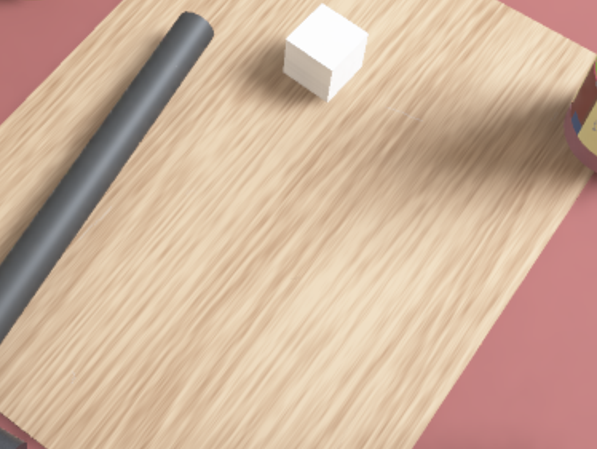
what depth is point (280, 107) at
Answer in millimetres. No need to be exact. about 661 millimeters
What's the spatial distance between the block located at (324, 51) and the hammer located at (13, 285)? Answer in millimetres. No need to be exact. about 224 millimeters
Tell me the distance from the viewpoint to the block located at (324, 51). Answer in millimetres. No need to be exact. about 639 millimeters
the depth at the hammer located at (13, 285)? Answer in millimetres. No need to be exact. about 572 millimeters
